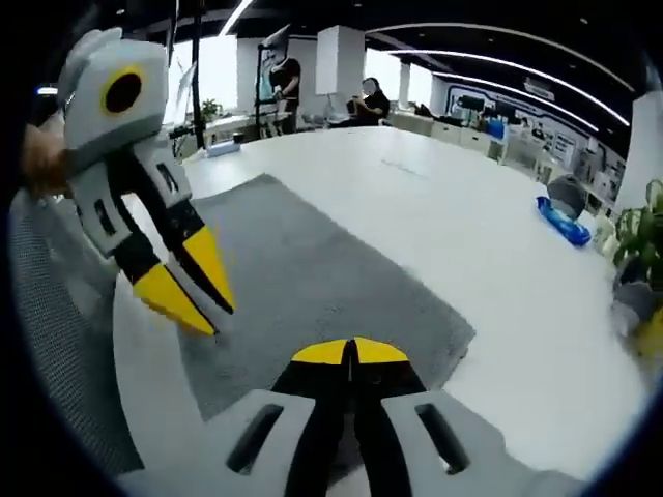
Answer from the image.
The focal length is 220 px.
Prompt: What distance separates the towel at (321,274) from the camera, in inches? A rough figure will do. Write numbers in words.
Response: eight inches

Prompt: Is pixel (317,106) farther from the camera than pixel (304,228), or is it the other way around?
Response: pixel (317,106)

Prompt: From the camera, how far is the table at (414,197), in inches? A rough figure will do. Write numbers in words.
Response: fourteen inches

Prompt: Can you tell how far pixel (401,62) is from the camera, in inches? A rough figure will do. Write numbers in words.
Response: one hundred seventy-one inches

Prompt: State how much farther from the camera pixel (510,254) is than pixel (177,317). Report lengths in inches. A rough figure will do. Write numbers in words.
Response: six inches

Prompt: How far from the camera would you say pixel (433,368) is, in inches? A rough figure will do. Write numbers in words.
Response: five inches

